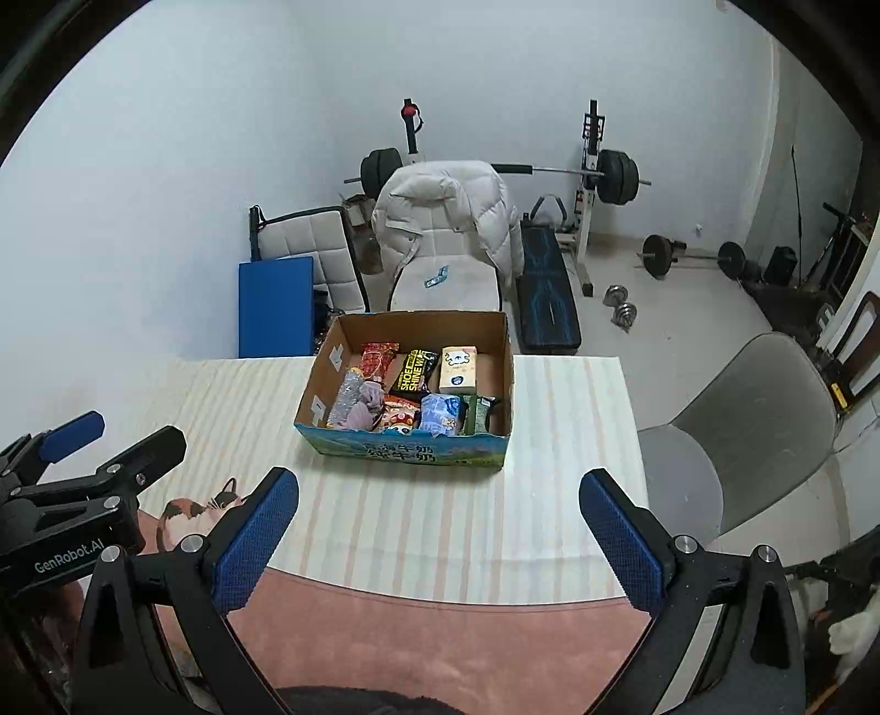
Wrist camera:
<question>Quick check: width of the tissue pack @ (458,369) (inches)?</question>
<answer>about 2.5 inches</answer>
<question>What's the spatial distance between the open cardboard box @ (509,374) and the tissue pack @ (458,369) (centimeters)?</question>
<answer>about 10.1 centimeters</answer>
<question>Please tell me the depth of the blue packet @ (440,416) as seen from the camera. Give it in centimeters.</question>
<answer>about 54.3 centimeters</answer>
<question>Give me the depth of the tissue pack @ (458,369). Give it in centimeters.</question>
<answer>about 59.4 centimeters</answer>
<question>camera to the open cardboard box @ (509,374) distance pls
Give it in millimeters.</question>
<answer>about 530 millimeters</answer>
